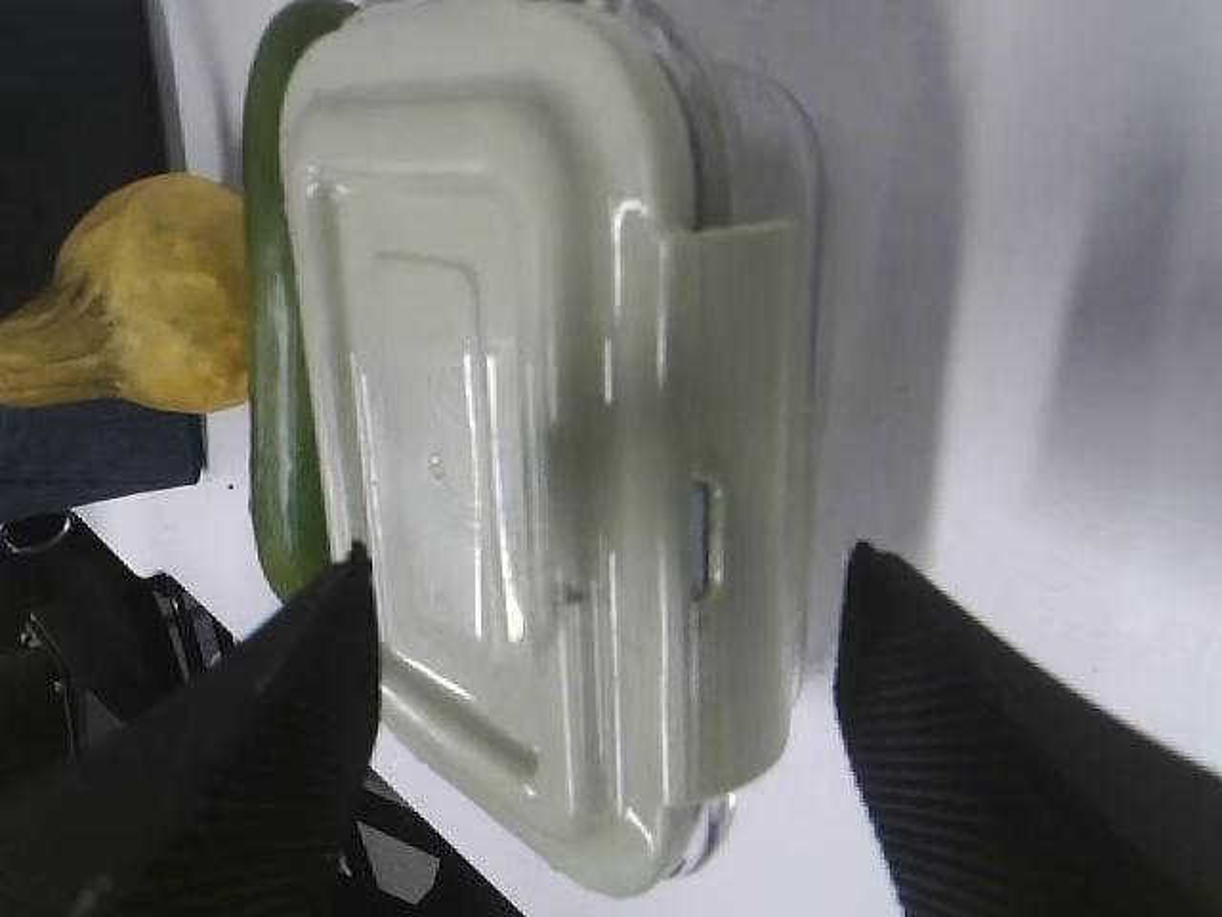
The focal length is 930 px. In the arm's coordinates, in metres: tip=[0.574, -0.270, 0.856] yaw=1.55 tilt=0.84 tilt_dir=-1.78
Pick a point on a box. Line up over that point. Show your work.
Box: at (556, 383)
Going straight down, the gripper lands at: (661, 594)
Offset right in the picture: about -0.015 m
Offset up in the picture: about 0.029 m
Picture right, in the arm's axes = (cos(yaw), sin(yaw)) = (cos(1.55), sin(1.55)) = (0.021, 1.000)
Picture up, in the arm's axes = (-sin(yaw), cos(yaw)) = (-1.000, 0.021)
Move = offset right * picture right + offset up * picture up = -0.015 * (0.021, 1.000) + 0.029 * (-1.000, 0.021) = (-0.029, -0.014) m
Goal = tip + move = (0.574, -0.270) + (-0.029, -0.014) = (0.545, -0.284) m
Length of the move = sqrt((-0.029)^2 + (-0.014)^2) = 0.032 m
Already lined up (within 0.02 m)? 0.032 >= 0.02, so no
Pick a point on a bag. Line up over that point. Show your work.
Bag: at (77, 115)
Going straight down, the gripper lands at: (661, 594)
Offset right in the picture: about -0.302 m
Offset up in the picture: about 0.069 m
Picture right, in the arm's axes = (cos(yaw), sin(yaw)) = (cos(1.55), sin(1.55)) = (0.021, 1.000)
Picture up, in the arm's axes = (-sin(yaw), cos(yaw)) = (-1.000, 0.021)
Move = offset right * picture right + offset up * picture up = -0.302 * (0.021, 1.000) + 0.069 * (-1.000, 0.021) = (-0.075, -0.301) m
Goal = tip + move = (0.574, -0.270) + (-0.075, -0.301) = (0.499, -0.571) m
Length of the move = sqrt((-0.075)^2 + (-0.301)^2) = 0.310 m
Already lined up (within 0.02 m)? 0.310 >= 0.02, so no
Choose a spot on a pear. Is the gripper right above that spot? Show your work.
Pear: at (134, 295)
Going straight down, the gripper lands at: (661, 594)
Offset right in the picture: about -0.210 m
Offset up in the picture: about 0.018 m
Picture right, in the arm's axes = (cos(yaw), sin(yaw)) = (cos(1.55), sin(1.55)) = (0.021, 1.000)
Picture up, in the arm's axes = (-sin(yaw), cos(yaw)) = (-1.000, 0.021)
Move = offset right * picture right + offset up * picture up = -0.210 * (0.021, 1.000) + 0.018 * (-1.000, 0.021) = (-0.022, -0.210) m
Goal = tip + move = (0.574, -0.270) + (-0.022, -0.210) = (0.552, -0.480) m
Length of the move = sqrt((-0.022)^2 + (-0.210)^2) = 0.211 m
Lined up (within 0.02 m)? 0.211 >= 0.02, so no
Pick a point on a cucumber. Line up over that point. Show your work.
Cucumber: at (277, 440)
Going straight down, the gripper lands at: (661, 594)
Offset right in the picture: about -0.152 m
Offset up in the picture: about -0.015 m, after correcting for the viewing angle (in raw pixels, the point is above the landing spot)
Picture right, in the arm's axes = (cos(yaw), sin(yaw)) = (cos(1.55), sin(1.55)) = (0.021, 1.000)
Picture up, in the arm's axes = (-sin(yaw), cos(yaw)) = (-1.000, 0.021)
Move = offset right * picture right + offset up * picture up = -0.152 * (0.021, 1.000) + (-0.015) * (-1.000, 0.021) = (0.012, -0.152) m
Goal = tip + move = (0.574, -0.270) + (0.012, -0.152) = (0.586, -0.422) m
Length of the move = sqrt(0.012^2 + (-0.152)^2) = 0.152 m
Already lined up (within 0.02 m)? 0.152 >= 0.02, so no
